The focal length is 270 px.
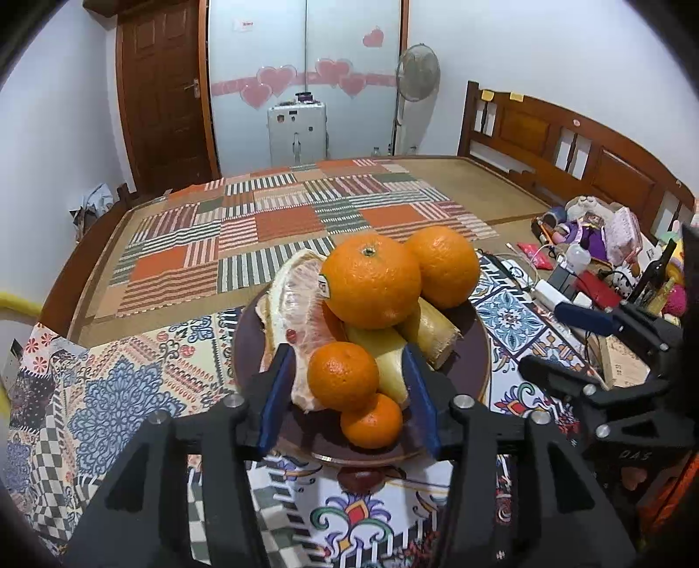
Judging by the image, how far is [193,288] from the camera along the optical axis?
0.530 meters

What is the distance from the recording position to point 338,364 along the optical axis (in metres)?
0.124

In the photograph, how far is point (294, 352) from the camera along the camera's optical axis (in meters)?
0.113

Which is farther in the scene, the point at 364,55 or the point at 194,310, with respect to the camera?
the point at 364,55

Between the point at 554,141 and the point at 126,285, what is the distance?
68.12 inches

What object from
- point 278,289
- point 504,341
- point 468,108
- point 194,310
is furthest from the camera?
point 468,108

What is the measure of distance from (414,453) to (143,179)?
288.1 cm

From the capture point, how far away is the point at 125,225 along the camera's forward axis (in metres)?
0.781

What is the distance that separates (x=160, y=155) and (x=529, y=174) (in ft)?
9.352

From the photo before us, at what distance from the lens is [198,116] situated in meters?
1.761

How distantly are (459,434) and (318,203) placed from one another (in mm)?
835

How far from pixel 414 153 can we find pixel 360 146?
45.0 centimetres

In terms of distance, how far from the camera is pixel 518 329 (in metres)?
0.223

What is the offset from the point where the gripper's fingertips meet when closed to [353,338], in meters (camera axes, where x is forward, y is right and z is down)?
(0.044, 0.002, 0.003)

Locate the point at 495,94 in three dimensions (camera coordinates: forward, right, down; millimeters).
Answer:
(1052, 801, -1037)

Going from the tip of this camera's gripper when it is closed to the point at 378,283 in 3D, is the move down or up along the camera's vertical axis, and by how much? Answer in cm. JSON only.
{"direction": "up", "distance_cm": 3.4}

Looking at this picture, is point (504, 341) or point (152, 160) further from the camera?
point (152, 160)

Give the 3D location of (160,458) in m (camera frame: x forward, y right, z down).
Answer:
(0.046, -0.051, 0.048)

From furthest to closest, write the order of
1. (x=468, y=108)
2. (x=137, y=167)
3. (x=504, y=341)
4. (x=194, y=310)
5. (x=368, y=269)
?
(x=137, y=167)
(x=468, y=108)
(x=194, y=310)
(x=504, y=341)
(x=368, y=269)

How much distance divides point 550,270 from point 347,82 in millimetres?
1870

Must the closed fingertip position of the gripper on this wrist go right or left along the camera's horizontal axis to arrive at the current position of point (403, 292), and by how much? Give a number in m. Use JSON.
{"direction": "right", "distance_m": 0.030}

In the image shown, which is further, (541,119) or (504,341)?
(541,119)

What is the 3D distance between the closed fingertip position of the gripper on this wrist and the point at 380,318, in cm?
3.0

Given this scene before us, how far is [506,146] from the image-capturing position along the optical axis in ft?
3.731

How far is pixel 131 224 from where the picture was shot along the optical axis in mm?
779

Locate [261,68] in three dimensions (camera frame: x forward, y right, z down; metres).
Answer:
(1.351, -0.620, -1.477)

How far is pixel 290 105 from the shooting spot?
4.396ft
